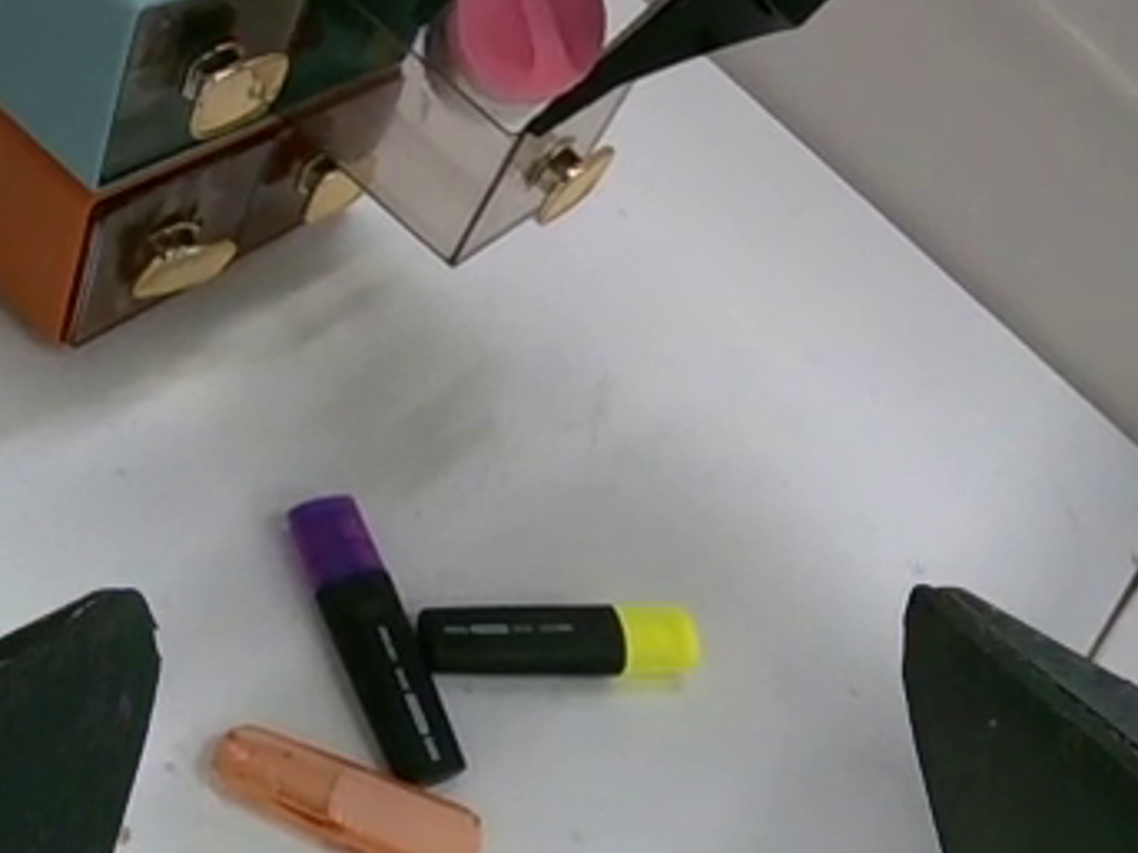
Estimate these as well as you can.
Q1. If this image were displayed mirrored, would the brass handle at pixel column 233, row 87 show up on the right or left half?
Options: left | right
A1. right

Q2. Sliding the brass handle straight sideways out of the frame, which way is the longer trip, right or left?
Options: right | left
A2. right

